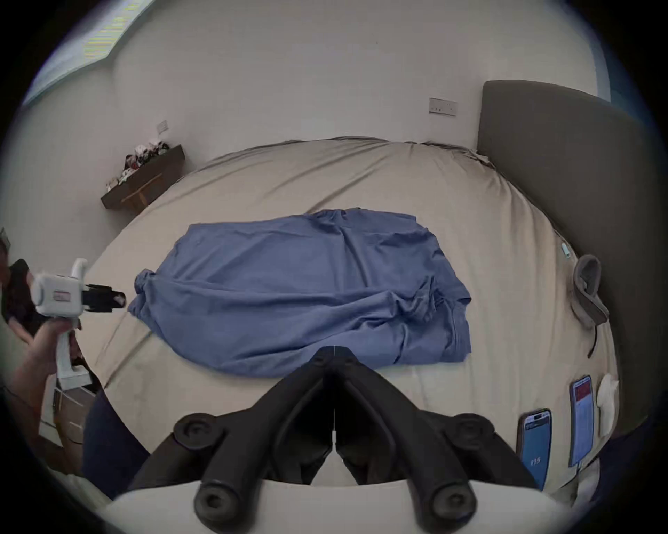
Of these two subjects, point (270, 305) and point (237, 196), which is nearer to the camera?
point (270, 305)

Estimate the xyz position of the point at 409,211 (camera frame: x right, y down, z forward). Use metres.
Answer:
(0.181, -0.134, 0.441)

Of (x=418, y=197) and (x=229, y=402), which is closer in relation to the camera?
(x=229, y=402)

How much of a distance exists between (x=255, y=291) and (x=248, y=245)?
0.432ft

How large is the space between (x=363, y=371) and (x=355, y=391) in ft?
0.040

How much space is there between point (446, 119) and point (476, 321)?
1230mm

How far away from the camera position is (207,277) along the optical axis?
34.5cm

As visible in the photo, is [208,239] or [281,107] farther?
[281,107]

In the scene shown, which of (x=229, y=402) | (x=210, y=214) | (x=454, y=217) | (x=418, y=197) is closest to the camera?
(x=229, y=402)

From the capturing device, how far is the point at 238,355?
9.43 inches

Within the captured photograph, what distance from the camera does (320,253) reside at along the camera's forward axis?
0.364 metres

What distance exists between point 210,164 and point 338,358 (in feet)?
5.047

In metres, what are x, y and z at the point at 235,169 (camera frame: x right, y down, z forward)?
(-0.501, -0.502, 0.853)

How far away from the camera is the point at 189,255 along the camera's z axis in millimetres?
406

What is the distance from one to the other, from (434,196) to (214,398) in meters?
0.651

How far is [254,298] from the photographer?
0.303m

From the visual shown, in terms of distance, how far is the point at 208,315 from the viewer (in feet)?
0.944

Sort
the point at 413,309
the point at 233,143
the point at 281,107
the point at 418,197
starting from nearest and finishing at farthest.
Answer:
the point at 413,309, the point at 418,197, the point at 281,107, the point at 233,143

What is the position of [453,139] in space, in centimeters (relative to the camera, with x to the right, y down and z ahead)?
(74.6, -80.0, 91.5)

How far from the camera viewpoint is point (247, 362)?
232 millimetres

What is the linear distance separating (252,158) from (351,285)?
104.6 centimetres

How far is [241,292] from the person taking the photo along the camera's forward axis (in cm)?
31.5

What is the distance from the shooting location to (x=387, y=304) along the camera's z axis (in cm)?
27.6
